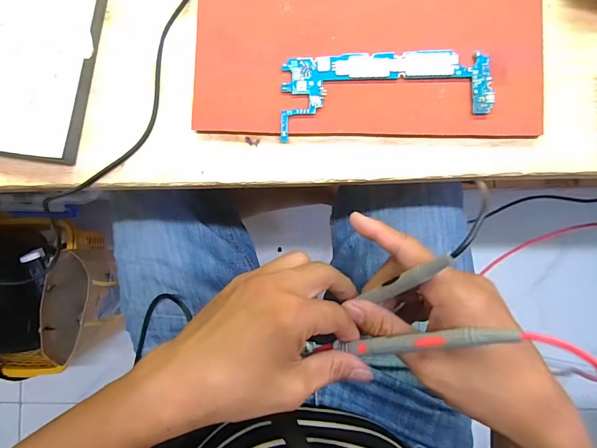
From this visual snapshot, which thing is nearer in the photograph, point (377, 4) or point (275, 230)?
point (377, 4)

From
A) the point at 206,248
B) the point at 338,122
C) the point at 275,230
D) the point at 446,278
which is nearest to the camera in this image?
the point at 446,278

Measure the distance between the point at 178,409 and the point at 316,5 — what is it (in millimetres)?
285

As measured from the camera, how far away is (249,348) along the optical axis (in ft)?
0.63

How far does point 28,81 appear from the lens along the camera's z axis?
0.835 ft

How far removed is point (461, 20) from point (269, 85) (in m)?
0.14

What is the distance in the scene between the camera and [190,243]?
457mm

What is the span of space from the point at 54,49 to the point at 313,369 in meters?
0.32

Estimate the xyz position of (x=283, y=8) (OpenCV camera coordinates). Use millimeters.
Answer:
(-13, -161, 260)

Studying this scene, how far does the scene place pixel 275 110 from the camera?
10.08 inches

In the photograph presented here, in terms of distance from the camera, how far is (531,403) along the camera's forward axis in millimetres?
217

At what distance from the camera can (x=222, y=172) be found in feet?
0.86

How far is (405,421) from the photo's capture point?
387 mm

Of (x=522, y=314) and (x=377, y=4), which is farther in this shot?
(x=522, y=314)

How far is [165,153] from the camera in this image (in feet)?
0.85

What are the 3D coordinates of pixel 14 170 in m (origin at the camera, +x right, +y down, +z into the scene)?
(-0.226, -0.042, 0.253)

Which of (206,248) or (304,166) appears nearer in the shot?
(304,166)

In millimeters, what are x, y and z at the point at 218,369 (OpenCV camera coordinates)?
(-45, 78, 191)

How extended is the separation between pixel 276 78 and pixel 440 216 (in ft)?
0.75

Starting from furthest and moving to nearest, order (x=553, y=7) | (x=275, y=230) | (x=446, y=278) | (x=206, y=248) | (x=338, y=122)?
(x=275, y=230) > (x=206, y=248) > (x=553, y=7) > (x=338, y=122) > (x=446, y=278)

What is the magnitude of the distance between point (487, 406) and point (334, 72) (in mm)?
229

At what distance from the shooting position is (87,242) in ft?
2.75

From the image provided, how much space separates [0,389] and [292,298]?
1.18 m
